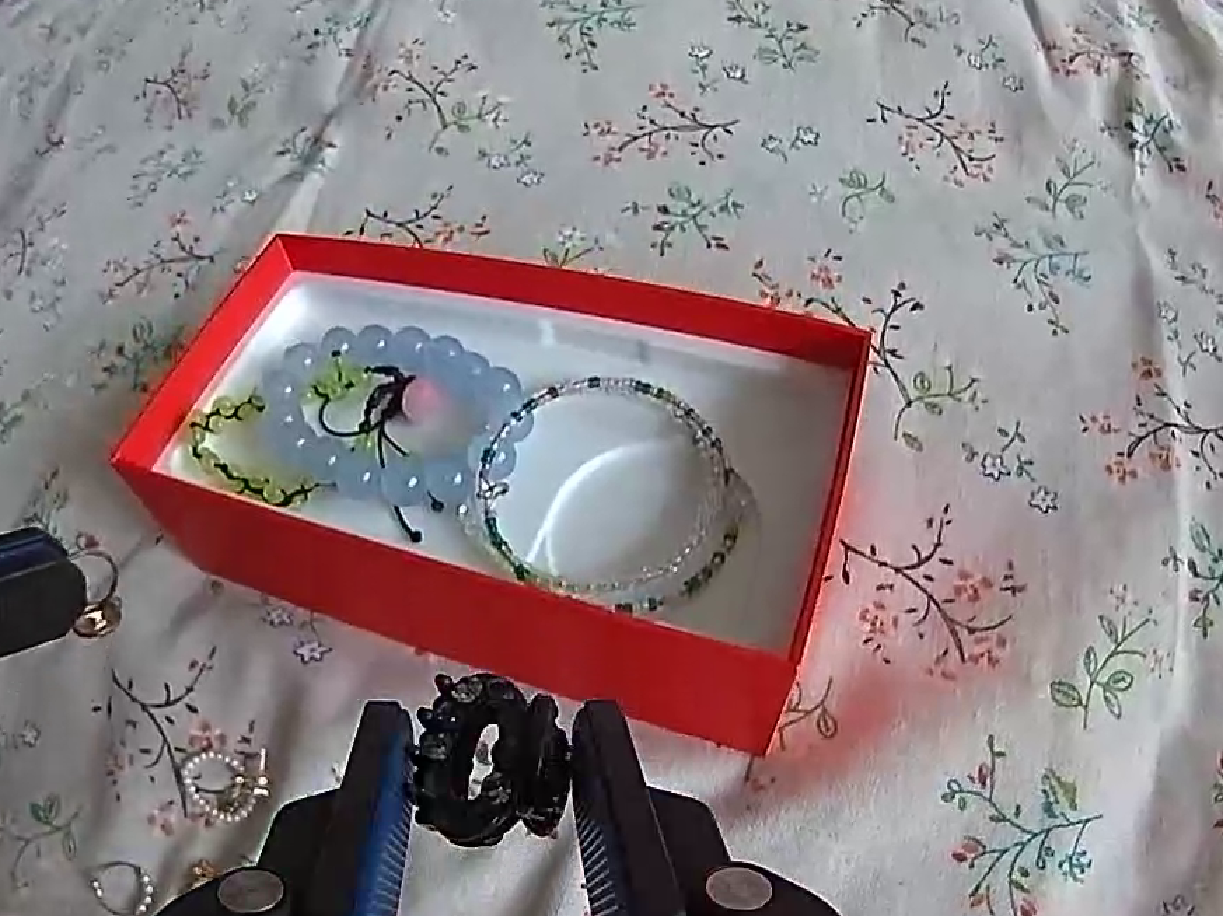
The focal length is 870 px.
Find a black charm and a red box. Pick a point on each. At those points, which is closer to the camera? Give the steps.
Black charm: at (527, 790), depth ≈ 11.5 cm
Red box: at (689, 682), depth ≈ 17.7 cm
Comparison: 11.5 < 17.7
Closer: black charm
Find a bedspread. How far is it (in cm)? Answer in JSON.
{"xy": [1211, 650], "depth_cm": 17.8}
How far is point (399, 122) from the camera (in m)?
0.344
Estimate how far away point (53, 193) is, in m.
0.389
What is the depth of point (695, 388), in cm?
21.5
